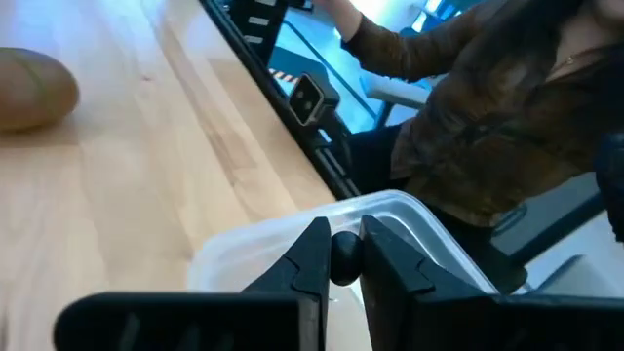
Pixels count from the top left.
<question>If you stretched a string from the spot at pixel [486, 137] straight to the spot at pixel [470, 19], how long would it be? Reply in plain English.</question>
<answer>About 261 millimeters, straight-line.</answer>
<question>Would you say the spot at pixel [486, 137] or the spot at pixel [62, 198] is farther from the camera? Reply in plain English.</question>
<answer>Looks like the spot at pixel [486, 137].</answer>
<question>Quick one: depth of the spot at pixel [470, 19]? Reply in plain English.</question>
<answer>Approximately 660 millimeters.</answer>
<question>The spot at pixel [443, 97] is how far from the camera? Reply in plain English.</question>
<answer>Approximately 664 millimeters.</answer>
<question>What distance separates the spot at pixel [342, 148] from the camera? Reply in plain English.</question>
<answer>Approximately 330 millimeters.</answer>
